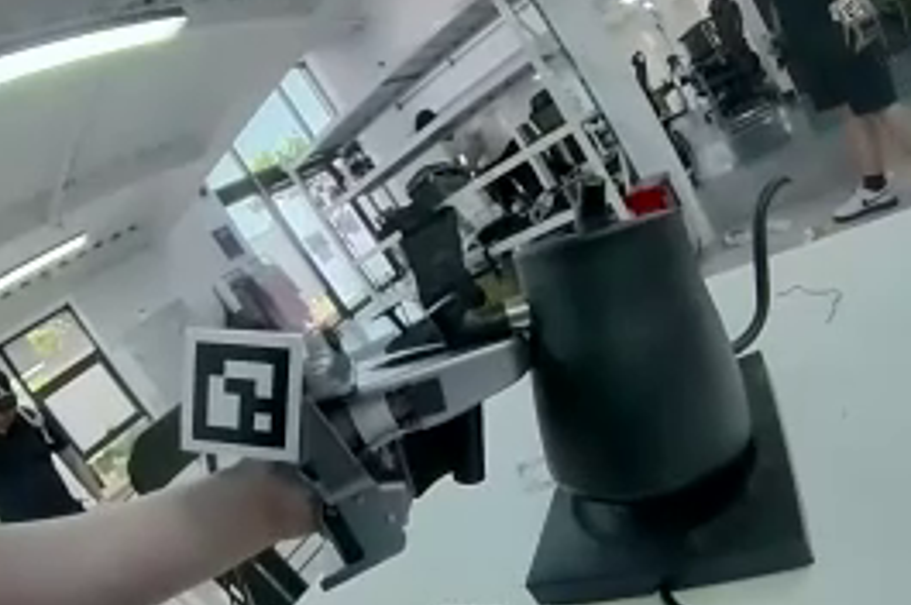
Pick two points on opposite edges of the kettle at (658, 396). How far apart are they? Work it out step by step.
Actual size ≈ 15.7 cm
Opposite edges: (652, 216), (663, 504)
Size in pixels = √((663 - 652)² + (504 - 216)²) = 288 px
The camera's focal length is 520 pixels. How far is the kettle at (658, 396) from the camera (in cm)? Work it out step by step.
Depth = focal length · actual size / size in pixels = 520 · 15.7 / 288 = 28.3 cm
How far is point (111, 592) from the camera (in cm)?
26.5
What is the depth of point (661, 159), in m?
2.837
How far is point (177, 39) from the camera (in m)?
2.653
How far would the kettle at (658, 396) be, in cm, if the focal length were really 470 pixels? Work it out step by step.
Depth = focal length · actual size / size in pixels = 470 · 15.7 / 288 = 25.6 cm
